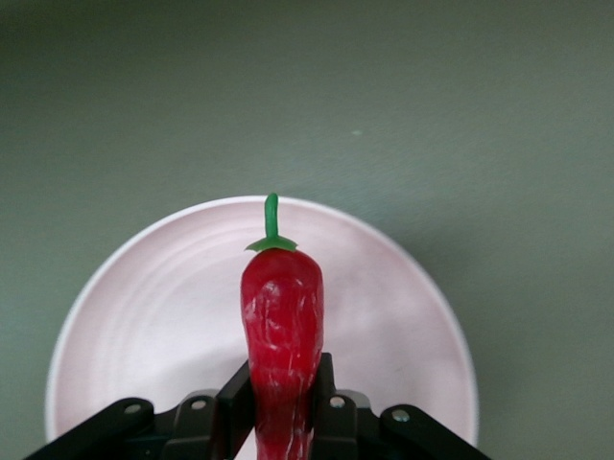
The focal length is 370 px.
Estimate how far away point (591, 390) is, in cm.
18.8
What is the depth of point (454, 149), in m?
0.20
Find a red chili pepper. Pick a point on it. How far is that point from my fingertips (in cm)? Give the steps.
Where the fingertips would meet: pixel (286, 374), depth ≈ 16.4 cm
Red chili pepper: pixel (280, 331), depth ≈ 12.6 cm
Ahead = object depth - fingertip depth = 12.6 - 16.4 = -3.8 cm
Right of the fingertips ≈ 0.0 cm
Down from the fingertips ≈ -2.9 cm
Total distance = √(ahead² + right² + down²) = √((-3.8)² + 0.0² + (-2.9)²) = 4.8 cm
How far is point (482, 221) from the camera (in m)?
0.19
